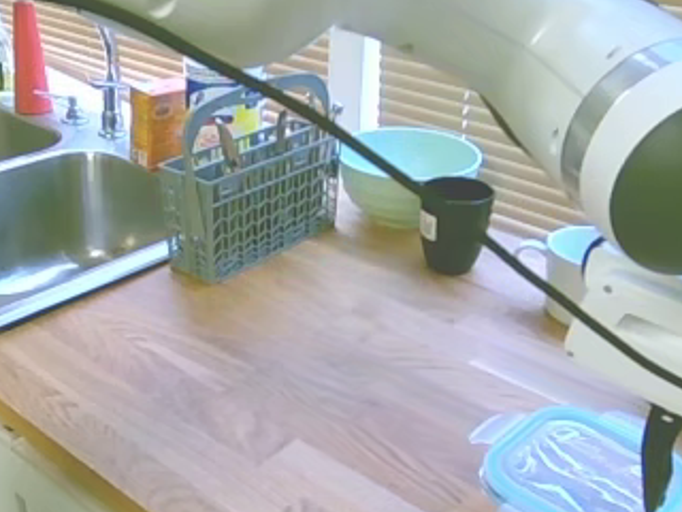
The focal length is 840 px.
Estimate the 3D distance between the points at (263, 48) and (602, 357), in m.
0.326
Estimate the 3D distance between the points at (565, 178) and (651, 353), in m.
0.152
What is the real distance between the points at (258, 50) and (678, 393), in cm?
34.0
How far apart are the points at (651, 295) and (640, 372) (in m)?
0.052
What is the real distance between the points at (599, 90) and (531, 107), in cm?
5.2
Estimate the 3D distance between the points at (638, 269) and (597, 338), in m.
0.051
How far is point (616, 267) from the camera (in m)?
0.484
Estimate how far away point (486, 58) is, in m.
0.413
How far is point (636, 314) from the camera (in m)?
0.484
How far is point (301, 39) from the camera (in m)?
0.288
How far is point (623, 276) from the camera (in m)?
0.478
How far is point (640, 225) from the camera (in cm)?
34.3
